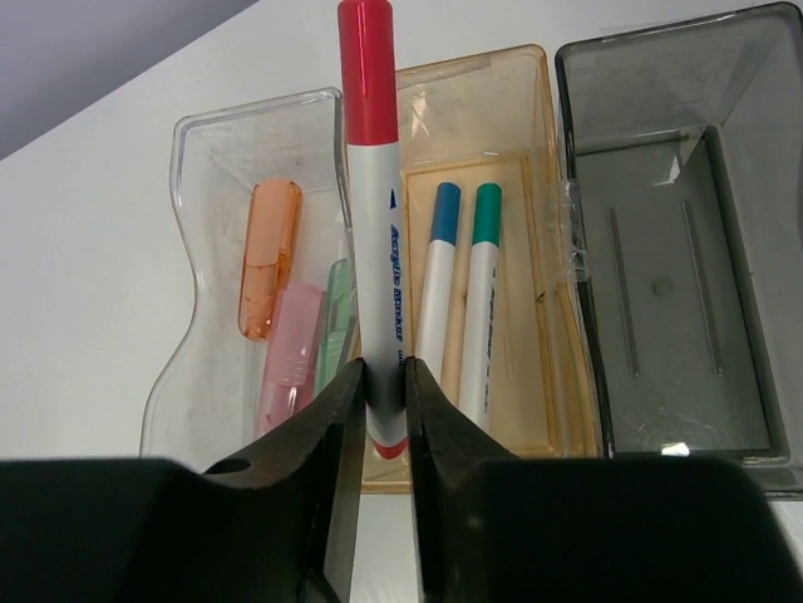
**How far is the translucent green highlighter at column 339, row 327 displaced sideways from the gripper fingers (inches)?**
Left: 0.9 inches

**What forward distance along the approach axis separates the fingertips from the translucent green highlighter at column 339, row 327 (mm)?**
55 millimetres

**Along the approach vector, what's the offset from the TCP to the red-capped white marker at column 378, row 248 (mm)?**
10 millimetres

